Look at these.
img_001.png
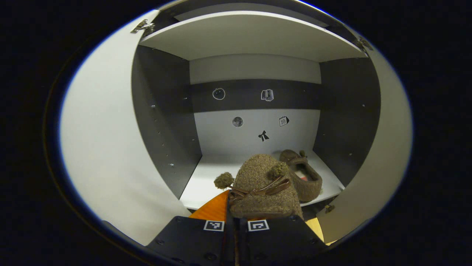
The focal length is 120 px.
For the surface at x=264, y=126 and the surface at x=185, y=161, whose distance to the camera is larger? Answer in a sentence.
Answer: Between the surface at x=264, y=126 and the surface at x=185, y=161, the greater distance from the camera belongs to the surface at x=264, y=126.
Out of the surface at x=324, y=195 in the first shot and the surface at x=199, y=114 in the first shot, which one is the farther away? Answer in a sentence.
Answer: Depth comparison of the surface at x=324, y=195 in the first shot and the surface at x=199, y=114 in the first shot: the farther is the surface at x=199, y=114 in the first shot.
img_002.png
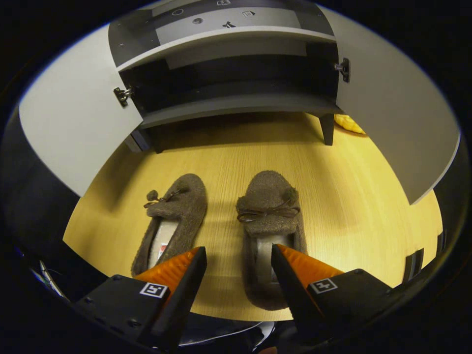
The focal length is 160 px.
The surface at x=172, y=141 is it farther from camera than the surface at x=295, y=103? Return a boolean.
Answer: True
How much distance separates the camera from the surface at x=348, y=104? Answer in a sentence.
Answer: In this image, the depth of the surface at x=348, y=104 is roughly 20.9 cm.
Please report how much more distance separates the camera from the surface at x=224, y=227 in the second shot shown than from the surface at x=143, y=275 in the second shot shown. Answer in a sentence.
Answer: Along the optical axis, the surface at x=224, y=227 in the second shot shown is offset behind the surface at x=143, y=275 in the second shot shown by 18.7 cm.
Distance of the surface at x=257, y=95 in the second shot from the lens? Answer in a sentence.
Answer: The surface at x=257, y=95 in the second shot has a depth from the camera of 32.6 cm.
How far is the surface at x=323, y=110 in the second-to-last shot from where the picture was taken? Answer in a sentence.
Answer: Relative to the camera, the surface at x=323, y=110 in the second-to-last shot sits at a depth of 35.8 cm.
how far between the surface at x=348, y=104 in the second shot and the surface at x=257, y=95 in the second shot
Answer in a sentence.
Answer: The vector from the surface at x=348, y=104 in the second shot to the surface at x=257, y=95 in the second shot has a length of 20.7 cm.
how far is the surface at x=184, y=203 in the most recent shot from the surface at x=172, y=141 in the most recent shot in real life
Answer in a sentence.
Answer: Measured point to point, the surface at x=172, y=141 in the most recent shot and the surface at x=184, y=203 in the most recent shot are 33.7 cm apart.
